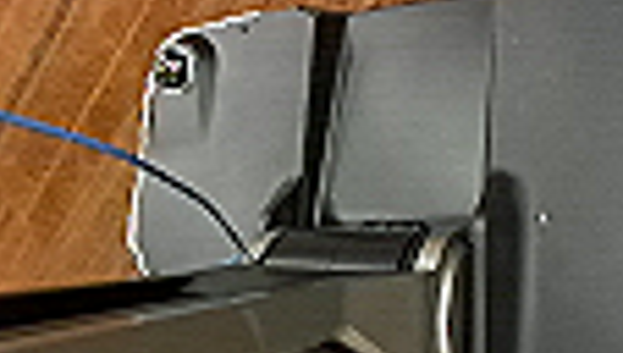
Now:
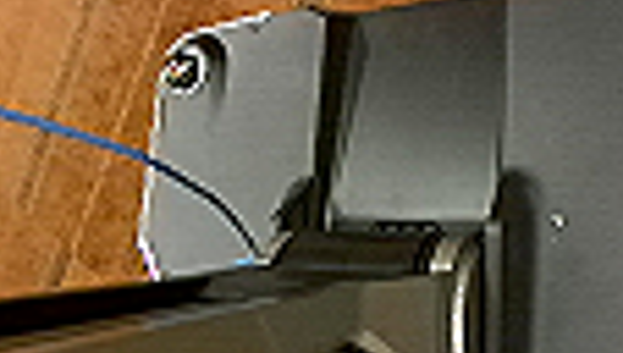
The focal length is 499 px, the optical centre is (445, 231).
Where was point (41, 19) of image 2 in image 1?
out of view
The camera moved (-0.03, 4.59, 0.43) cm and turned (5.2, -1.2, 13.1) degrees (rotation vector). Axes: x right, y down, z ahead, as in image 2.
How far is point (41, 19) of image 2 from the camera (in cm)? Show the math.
In image 1: out of view, so can't triangulate
Depth ≈ 104.9 cm
